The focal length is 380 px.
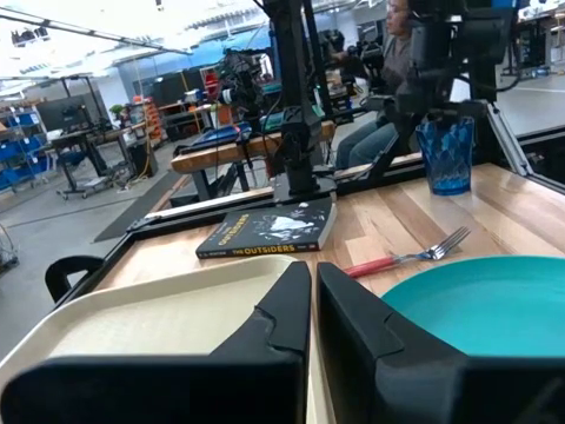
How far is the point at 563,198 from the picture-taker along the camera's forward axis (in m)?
0.525

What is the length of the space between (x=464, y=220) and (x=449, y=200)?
84mm

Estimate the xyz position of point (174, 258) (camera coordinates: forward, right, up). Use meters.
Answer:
(0.663, -0.187, -0.081)

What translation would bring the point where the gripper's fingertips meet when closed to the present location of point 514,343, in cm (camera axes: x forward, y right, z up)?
(19.7, 17.9, -8.7)

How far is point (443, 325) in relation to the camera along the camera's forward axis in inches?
13.32

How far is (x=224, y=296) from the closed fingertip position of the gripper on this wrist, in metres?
0.406

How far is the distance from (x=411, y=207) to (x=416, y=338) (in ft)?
1.936

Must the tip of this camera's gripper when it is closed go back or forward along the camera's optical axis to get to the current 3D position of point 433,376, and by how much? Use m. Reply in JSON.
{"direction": "back", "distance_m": 0.070}

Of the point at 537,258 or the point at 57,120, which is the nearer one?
the point at 537,258

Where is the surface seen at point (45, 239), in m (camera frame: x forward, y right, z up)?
(4.128, -2.573, -0.301)

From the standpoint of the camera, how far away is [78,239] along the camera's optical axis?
3.841 m

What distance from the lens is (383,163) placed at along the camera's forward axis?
74.6cm

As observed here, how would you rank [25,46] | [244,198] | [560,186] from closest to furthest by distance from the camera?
[560,186]
[244,198]
[25,46]

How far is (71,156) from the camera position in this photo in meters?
5.518

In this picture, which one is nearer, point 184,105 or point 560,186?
point 560,186

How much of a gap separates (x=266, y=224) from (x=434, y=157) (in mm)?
304

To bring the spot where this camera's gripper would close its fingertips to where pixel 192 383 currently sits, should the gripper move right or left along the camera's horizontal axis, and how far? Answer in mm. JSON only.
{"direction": "left", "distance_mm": 19}

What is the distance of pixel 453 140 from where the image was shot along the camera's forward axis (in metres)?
0.611

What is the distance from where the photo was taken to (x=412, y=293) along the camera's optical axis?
359 mm

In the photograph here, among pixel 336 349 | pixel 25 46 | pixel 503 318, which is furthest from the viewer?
pixel 25 46

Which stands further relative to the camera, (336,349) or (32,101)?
(32,101)

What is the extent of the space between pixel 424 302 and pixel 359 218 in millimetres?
284

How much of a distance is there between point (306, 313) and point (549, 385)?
4.4 cm

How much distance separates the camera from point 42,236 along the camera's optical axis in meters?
4.251

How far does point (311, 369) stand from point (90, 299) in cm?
36.6

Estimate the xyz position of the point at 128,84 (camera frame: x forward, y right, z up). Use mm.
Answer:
(5204, -2092, 1739)

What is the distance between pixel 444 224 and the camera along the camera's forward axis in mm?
541
